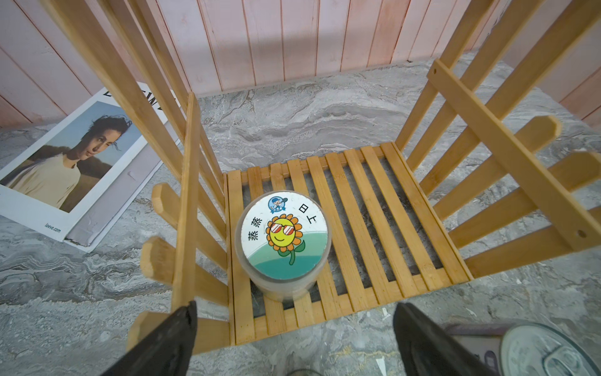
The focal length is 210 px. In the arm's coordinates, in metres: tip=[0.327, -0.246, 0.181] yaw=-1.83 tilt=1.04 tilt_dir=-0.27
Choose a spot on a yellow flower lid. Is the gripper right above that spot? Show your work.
Yellow flower lid: pixel (283, 241)
Where the gripper would land: (294, 325)
Gap right in the image ≈ -0.009 m
Gap up in the image ≈ 0.053 m
Image right, in the arm's axes = (cos(yaw), sin(yaw)) = (cos(-1.83), sin(-1.83)) = (-0.256, -0.967)
Image up, in the arm's axes = (-sin(yaw), cos(yaw)) = (0.967, -0.256)
Move = gap right × image right + gap up × image up = -0.009 × (-0.256, -0.967) + 0.053 × (0.967, -0.256) = (0.054, -0.005) m
New position = tip + move = (0.327, -0.246) + (0.054, -0.005) = (0.381, -0.251) m
Distance to move = √(0.054² + (-0.005)²) = 0.054 m
Lined up (within 0.02 m)? 0.054 ≥ 0.02, so no
